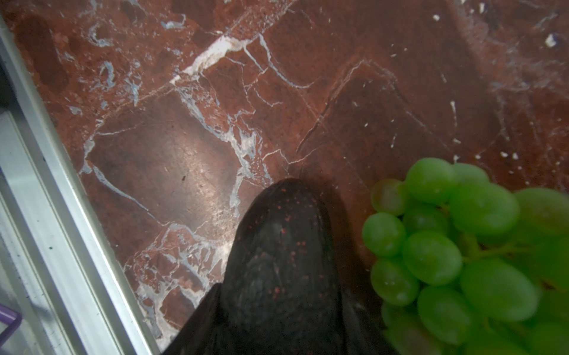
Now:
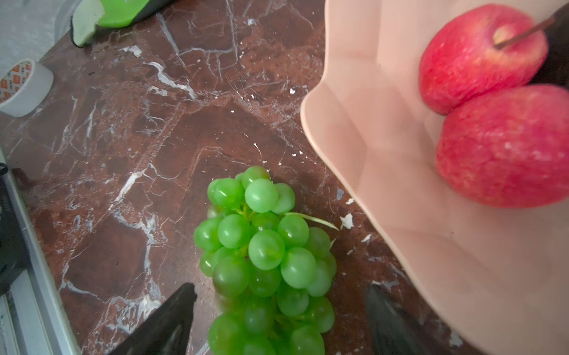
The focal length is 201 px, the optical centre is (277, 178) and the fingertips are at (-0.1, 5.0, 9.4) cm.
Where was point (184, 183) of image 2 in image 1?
[317, 106]
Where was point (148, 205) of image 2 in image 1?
[247, 111]
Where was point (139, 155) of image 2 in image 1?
[239, 4]
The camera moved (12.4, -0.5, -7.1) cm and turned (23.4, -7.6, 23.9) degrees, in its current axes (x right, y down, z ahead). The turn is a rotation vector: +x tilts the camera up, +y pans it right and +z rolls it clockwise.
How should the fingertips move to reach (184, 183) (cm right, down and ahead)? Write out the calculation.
Match in image 1: (317, 106)
Lens distortion: small
Corrected for the turn = (317, 106) rotated by (-23.4, 7.6, -23.9) degrees = (326, 173)
Parallax in x = 326 - 184 = 142 px
Pixels from centre = 326 - 277 = 49 px
Depth = (focal length * move right - pixels from centre * move ahead) / parallax = (201 * 12.4 - 49 * (-7.1)) / 142 = (2492.4 - (-347.9)) / 142 = 2840.3 / 142 = 20.0 cm
Right of the camera = (x - centre x) * depth / focal length = (184 - 277) * 20.0 / 201 = -9.3 cm
Down from the camera = (y - centre y) * depth / focal length = (183 - 178) * 20.0 / 201 = 0.5 cm
Offset = (right, down, depth) - fingertips = (-9.3, 0.5, 20.0) - (-0.1, 5.0, 9.4) = (-9.2, -4.5, 10.6) cm
Between the fingers? no
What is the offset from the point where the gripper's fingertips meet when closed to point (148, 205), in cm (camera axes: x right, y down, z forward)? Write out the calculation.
Match in image 1: (247, 111)
Lens distortion: small
Corrected for the turn = (247, 111) rotated by (-23.4, 7.6, -23.9) degrees = (267, 205)
Parallax in x = 267 - 148 = 119 px
Pixels from centre = 267 - 277 = -10 px
Depth = (focal length * move right - pixels from centre * move ahead) / parallax = (201 * 12.4 - (-10) * (-7.1)) / 119 = (2492.4 - 71) / 119 = 2421.4 / 119 = 20.3 cm
Right of the camera: about -13.0 cm
Down from the camera: about 2.5 cm
Offset = (right, down, depth) - fingertips = (-13.0, 2.5, 20.3) - (-0.1, 5.0, 9.4) = (-12.9, -2.5, 10.9) cm
Between the fingers? no
